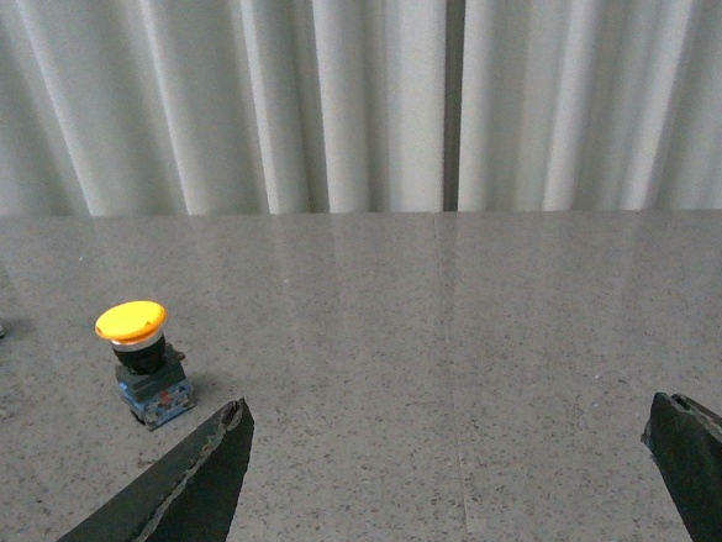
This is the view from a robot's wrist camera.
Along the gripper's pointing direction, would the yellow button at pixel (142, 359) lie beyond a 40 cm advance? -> no
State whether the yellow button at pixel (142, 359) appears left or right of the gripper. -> left
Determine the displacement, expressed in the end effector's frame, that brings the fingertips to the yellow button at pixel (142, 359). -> 15.9 cm left; 10.6 cm down; 15.8 cm forward
